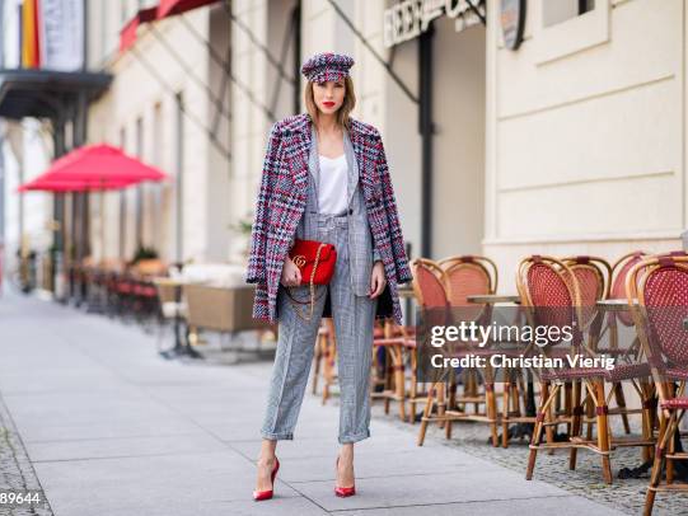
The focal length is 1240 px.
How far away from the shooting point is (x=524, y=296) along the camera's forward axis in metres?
6.28

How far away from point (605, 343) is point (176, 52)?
51.9 ft

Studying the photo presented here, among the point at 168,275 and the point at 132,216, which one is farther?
the point at 132,216

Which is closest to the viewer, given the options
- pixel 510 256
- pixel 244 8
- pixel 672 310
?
pixel 672 310

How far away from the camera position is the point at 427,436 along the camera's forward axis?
754 cm

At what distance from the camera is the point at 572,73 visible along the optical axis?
899 cm

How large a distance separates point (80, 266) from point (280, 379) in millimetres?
19306

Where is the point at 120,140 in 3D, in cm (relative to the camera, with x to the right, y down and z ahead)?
(-527, -277, 2927)

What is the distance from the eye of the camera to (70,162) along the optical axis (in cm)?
1955

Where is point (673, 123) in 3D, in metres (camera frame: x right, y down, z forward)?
(2.07, -0.84, 7.81)

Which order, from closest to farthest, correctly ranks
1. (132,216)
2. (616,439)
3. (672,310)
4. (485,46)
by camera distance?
1. (672,310)
2. (616,439)
3. (485,46)
4. (132,216)

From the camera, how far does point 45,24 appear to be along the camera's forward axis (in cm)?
2748

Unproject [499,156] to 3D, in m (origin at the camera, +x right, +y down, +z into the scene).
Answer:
(1.26, -0.82, 10.06)

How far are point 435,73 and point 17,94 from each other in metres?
19.7

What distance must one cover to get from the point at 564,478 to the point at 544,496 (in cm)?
48

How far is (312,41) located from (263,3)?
91.4 inches

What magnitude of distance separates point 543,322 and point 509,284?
11.1 ft

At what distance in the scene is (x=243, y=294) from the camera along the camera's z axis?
12502mm

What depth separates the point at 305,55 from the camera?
15.5m

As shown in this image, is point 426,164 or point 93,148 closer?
point 426,164

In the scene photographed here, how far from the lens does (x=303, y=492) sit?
574cm

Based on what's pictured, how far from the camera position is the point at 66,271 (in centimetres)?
2541

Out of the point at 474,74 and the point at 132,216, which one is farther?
the point at 132,216
